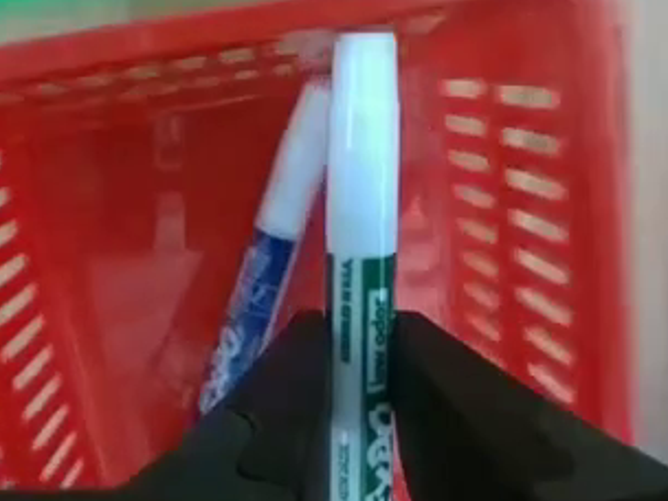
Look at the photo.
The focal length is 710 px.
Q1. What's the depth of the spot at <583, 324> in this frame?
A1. approx. 11.2 centimetres

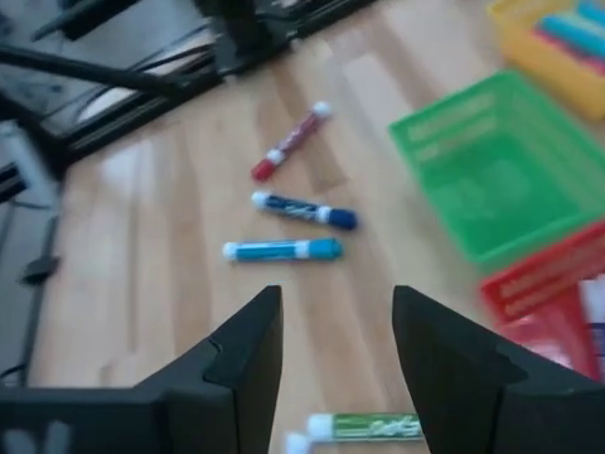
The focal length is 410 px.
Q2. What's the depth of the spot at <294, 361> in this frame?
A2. approx. 32.7 centimetres

